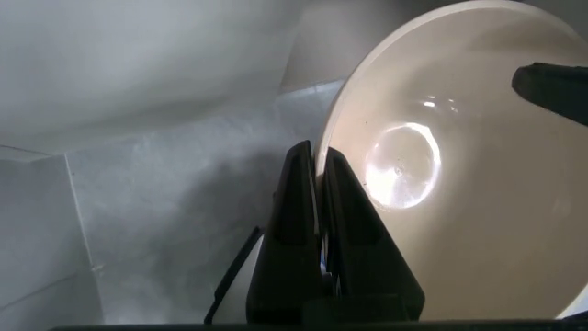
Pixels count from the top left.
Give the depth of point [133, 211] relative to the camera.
623 millimeters
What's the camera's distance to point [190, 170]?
650 millimeters
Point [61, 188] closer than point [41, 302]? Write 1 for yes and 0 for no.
0
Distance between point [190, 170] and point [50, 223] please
261 millimeters
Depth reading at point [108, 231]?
612 millimeters
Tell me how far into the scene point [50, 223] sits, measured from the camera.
530 millimeters
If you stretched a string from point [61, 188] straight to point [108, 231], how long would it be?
122 millimeters
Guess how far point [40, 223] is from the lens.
509 millimeters
